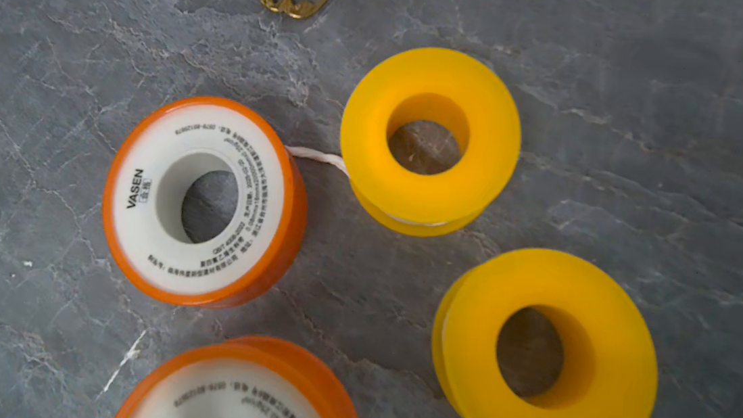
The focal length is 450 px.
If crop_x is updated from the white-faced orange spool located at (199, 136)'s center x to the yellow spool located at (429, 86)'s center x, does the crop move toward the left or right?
Right
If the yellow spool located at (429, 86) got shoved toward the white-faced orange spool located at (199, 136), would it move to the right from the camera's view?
No
